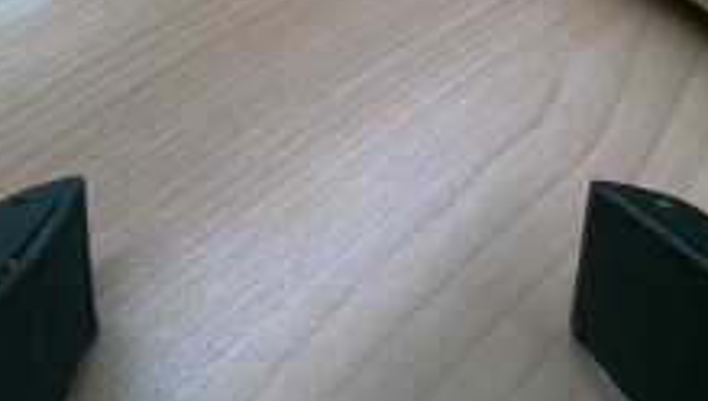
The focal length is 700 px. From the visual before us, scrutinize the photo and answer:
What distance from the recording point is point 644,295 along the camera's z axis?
0.082 m

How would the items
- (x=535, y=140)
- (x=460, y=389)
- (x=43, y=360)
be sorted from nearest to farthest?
(x=43, y=360)
(x=460, y=389)
(x=535, y=140)

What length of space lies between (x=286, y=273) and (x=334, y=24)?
2.04 inches

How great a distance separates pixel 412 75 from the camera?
5.05 inches

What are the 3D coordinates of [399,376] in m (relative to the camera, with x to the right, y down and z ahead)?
(0.006, 0.025, 0.100)

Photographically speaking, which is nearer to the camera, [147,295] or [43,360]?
[43,360]

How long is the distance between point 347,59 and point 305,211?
0.107 ft

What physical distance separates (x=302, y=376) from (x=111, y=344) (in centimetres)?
2.8

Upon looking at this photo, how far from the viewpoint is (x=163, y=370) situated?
0.320ft

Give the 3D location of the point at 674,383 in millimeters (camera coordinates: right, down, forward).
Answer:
(33, 19, 79)

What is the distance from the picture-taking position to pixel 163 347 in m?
0.099

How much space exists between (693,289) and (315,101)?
0.222 ft

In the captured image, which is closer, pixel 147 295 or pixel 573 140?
pixel 147 295

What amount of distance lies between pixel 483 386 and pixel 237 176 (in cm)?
4.9

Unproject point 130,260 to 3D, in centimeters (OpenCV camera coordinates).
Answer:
(-3.4, 0.9, 10.5)

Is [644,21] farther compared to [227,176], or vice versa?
[644,21]

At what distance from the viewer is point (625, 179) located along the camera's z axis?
12.1 cm

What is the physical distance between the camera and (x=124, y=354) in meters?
0.098

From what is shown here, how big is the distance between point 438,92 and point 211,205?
0.149ft

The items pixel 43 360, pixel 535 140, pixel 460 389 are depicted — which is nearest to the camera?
pixel 43 360

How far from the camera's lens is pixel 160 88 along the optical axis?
4.74 inches

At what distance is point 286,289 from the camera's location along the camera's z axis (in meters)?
0.105

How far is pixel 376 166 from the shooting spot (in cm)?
11.7
